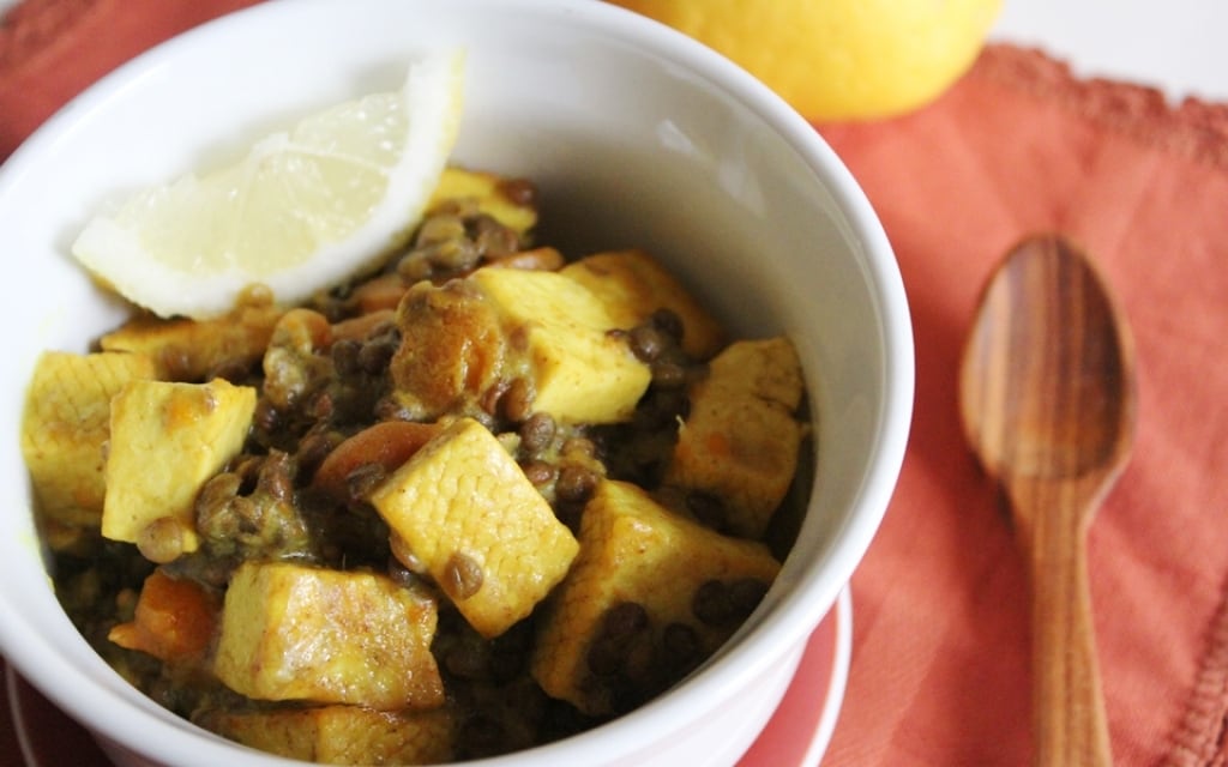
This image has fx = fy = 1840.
[INFO] the yellow tofu cube at [342, 732] camera distance: 24.2 centimetres
[INFO] viewer distance to the lemon at [287, 203]: 29.1 centimetres
[INFO] depth to the point at [970, 259]: 37.1 centimetres
[INFO] depth at the point at [91, 398]: 27.1 centimetres
[INFO] depth of the point at [146, 275]: 28.1 centimetres
